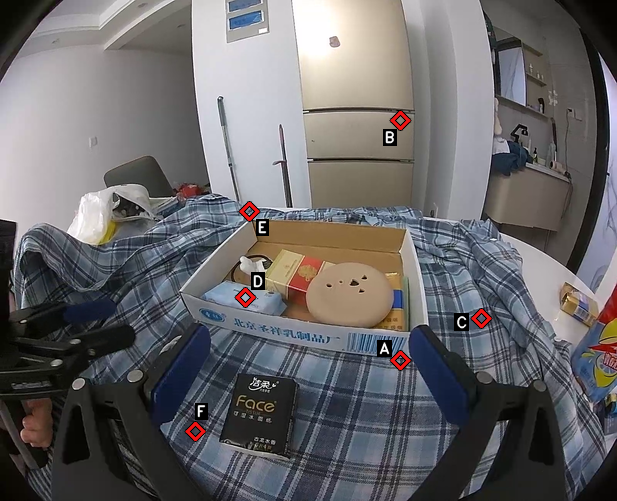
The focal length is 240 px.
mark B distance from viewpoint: 88.9 centimeters
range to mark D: 22.6 centimeters
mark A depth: 18.7 centimeters
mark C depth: 20.6 centimeters
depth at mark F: 13.6 centimeters
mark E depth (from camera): 47.7 centimeters
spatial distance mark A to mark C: 11.5 centimeters
